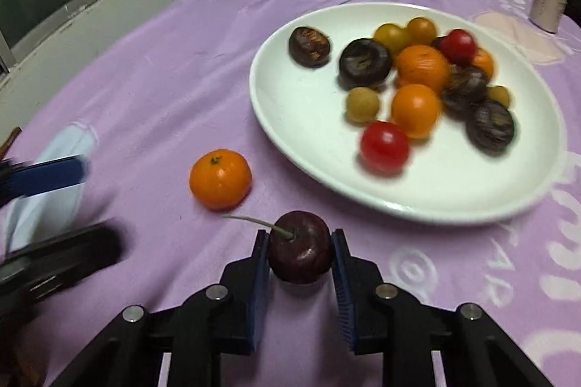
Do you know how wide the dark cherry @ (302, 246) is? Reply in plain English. The dark cherry @ (302, 246) is approximately 2.5 cm in width.
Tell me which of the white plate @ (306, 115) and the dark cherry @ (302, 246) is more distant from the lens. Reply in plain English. For the white plate @ (306, 115) versus the dark cherry @ (302, 246), the deeper object is the white plate.
